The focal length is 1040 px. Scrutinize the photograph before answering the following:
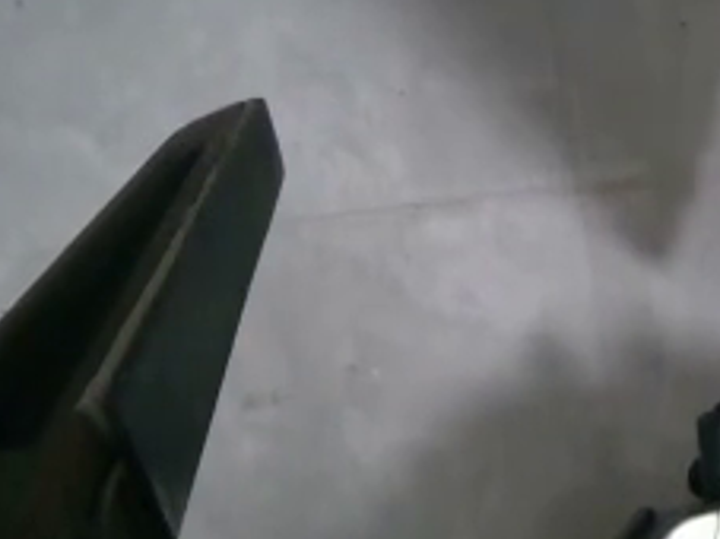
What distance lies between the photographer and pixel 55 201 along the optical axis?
31.97 inches

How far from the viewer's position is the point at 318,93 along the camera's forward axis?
0.817 m

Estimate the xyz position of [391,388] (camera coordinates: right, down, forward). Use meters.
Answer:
(0.025, 0.084, 0.769)

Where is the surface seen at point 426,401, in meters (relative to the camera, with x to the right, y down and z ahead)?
(0.050, 0.093, 0.765)

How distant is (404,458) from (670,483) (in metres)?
0.192

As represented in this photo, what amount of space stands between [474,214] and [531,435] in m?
0.170

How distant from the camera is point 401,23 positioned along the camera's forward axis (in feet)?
2.697

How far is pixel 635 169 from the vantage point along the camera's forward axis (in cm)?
78.9

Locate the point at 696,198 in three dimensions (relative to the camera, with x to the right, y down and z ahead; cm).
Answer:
(26.1, -5.5, 78.1)

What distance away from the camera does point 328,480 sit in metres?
0.759

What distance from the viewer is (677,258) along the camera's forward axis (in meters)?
0.772

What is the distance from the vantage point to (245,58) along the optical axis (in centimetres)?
82.5

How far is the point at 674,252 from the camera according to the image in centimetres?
77.4

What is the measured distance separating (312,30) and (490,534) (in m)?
0.403

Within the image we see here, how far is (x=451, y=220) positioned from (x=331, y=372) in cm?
14.1

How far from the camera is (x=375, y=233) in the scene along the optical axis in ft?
2.599

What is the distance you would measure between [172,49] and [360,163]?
0.168m

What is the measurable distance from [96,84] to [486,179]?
300mm
